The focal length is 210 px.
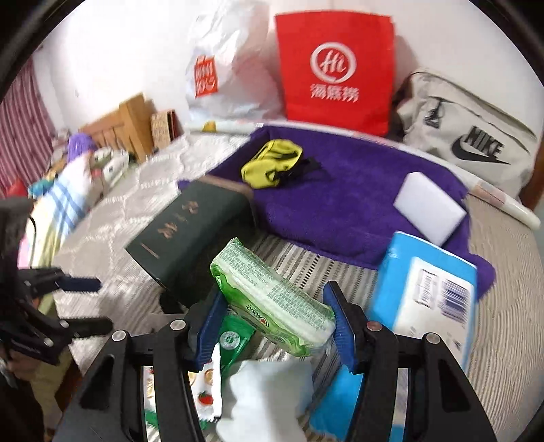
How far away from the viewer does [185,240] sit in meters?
0.16

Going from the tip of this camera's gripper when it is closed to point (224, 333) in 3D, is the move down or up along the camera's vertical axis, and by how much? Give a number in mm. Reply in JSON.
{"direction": "down", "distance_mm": 47}

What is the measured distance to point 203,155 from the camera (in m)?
0.39

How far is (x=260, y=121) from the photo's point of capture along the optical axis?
0.39m

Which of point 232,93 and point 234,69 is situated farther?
point 232,93

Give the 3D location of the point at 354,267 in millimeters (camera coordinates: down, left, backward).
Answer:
(37, -79, -200)

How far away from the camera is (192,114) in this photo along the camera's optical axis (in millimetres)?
470

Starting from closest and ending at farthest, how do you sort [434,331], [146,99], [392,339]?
1. [392,339]
2. [434,331]
3. [146,99]

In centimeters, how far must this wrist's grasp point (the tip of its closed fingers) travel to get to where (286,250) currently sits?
9.6

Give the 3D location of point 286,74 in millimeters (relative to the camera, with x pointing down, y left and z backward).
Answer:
(-330, -21, -348)

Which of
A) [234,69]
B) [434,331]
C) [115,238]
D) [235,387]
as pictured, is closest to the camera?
[434,331]

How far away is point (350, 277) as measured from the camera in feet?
0.63

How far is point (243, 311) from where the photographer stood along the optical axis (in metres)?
0.11

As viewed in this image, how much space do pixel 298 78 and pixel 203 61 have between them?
0.22 m

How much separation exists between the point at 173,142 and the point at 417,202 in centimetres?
55.2

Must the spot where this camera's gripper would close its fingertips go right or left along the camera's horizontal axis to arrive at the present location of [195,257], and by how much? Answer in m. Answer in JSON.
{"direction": "left", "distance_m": 0.065}

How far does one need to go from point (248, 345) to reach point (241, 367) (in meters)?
0.03

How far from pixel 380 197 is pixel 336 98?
234mm

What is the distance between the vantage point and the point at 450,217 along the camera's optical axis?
16.4cm

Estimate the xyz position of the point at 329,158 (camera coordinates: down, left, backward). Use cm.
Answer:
(-12.0, -8.7, -32.0)

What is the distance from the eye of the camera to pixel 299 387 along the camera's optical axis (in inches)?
4.18

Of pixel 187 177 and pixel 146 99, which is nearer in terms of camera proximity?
pixel 187 177

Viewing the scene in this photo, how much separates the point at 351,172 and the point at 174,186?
0.966 feet

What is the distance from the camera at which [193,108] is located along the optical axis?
0.45m

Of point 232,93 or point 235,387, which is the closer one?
point 235,387

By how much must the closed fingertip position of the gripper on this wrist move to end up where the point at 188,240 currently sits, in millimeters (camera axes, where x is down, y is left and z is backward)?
(-29, 73, -30)

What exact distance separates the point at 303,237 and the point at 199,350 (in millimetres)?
155
